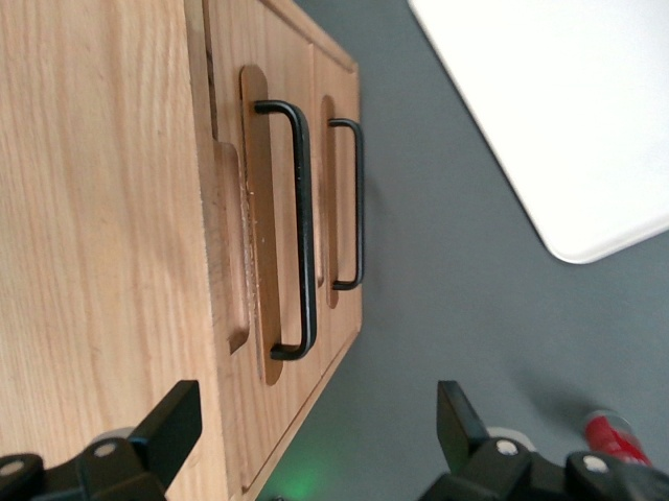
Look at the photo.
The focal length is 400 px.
### Taking point (x=301, y=249) as the reference, how far behind it is point (x=439, y=172) in depth?
A. 24.3 centimeters B. 46.1 centimeters C. 87.6 centimeters D. 12.8 centimeters
A

### Please tell me whether point (x=101, y=326) or point (x=161, y=184) is farther from the camera.
A. point (x=161, y=184) B. point (x=101, y=326)
B

### I'd like the distance from the camera to point (x=171, y=347).
A. 21.7 centimeters B. 46.2 centimeters
A

